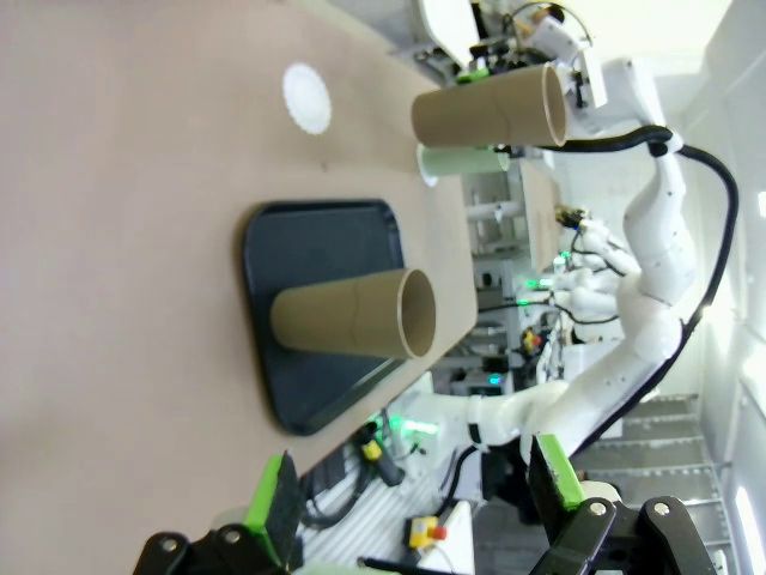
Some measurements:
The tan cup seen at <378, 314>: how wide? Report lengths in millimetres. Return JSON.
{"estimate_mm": 70}
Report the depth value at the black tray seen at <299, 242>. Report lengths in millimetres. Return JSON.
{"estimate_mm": 500}
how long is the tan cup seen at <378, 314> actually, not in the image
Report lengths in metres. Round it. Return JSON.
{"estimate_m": 0.17}
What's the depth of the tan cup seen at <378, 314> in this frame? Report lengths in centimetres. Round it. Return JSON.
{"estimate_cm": 37}
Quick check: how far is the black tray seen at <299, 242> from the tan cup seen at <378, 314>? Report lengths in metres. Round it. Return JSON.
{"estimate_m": 0.18}
